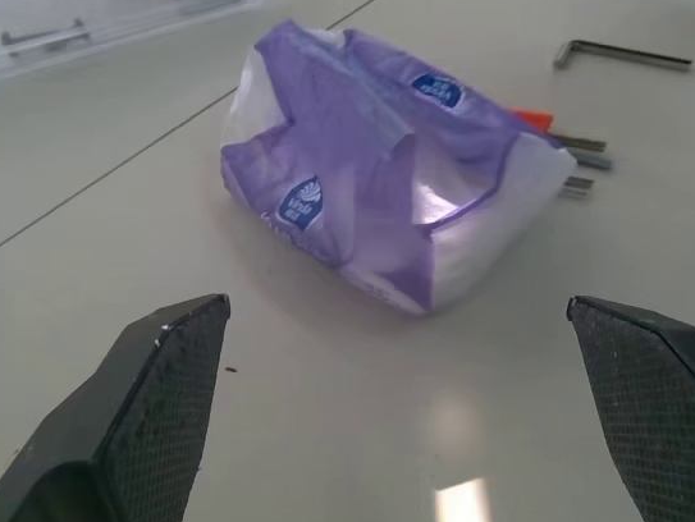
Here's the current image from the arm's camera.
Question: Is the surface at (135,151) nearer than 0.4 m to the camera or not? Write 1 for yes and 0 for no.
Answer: 1

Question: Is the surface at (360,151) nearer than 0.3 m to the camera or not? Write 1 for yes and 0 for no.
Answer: 1

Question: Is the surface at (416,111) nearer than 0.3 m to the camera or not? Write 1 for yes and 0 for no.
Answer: 1

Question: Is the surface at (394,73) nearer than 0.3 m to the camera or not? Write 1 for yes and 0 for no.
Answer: 1

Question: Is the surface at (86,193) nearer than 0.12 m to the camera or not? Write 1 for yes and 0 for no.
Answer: 0

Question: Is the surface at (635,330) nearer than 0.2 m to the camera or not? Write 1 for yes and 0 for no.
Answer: 1

